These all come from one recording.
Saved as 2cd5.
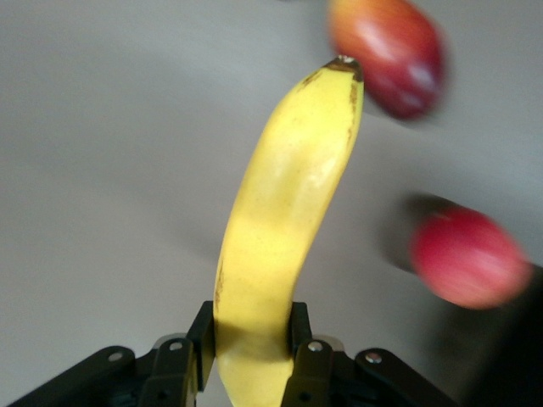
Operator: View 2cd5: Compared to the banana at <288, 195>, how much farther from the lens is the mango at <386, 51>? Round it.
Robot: 12 centimetres
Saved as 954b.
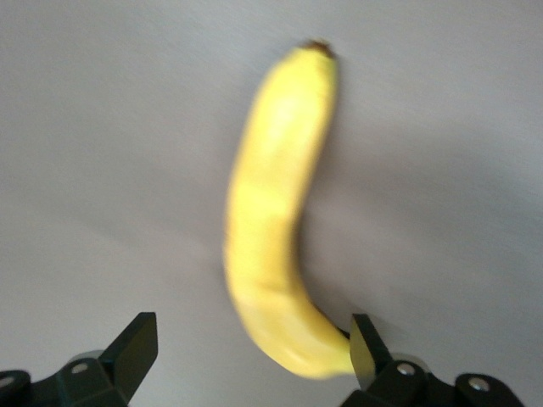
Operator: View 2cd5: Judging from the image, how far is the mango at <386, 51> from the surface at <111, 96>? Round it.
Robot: 27 centimetres
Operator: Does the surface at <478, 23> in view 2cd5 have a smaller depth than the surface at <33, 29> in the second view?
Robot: no
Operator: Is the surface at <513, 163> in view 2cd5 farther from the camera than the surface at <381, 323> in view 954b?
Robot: yes
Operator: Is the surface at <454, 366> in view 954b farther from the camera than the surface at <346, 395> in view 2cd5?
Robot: yes
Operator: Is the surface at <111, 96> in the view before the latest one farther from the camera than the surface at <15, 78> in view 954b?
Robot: yes
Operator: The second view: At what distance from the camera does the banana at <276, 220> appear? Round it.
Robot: 17 centimetres
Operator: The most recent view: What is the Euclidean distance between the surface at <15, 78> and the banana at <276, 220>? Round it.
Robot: 20 centimetres
